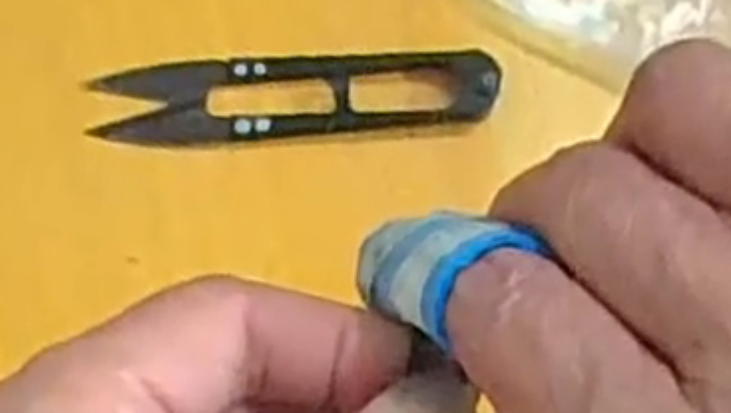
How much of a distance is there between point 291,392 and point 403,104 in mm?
152

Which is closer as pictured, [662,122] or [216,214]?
[662,122]

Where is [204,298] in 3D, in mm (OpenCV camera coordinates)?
(-24, 14, 198)

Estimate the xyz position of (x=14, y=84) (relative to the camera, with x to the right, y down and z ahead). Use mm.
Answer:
(-90, -31, 339)

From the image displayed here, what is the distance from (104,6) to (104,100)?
0.085 ft

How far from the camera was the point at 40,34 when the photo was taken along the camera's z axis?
1.127 ft

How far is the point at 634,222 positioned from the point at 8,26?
8.40 inches

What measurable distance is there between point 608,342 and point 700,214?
0.070ft

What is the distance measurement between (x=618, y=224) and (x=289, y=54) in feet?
0.592

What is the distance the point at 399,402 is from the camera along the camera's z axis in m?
0.198

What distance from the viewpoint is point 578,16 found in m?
0.354

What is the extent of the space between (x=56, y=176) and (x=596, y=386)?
197mm

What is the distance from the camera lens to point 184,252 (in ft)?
1.083

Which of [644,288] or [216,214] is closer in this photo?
[644,288]

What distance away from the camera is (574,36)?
353mm

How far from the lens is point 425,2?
354mm

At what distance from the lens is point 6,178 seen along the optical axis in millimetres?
333

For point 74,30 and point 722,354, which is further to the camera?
point 74,30

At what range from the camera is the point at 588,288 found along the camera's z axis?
7.21 inches

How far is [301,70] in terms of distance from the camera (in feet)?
1.139

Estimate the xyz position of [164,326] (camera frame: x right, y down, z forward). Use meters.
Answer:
(-0.029, 0.017, 0.190)
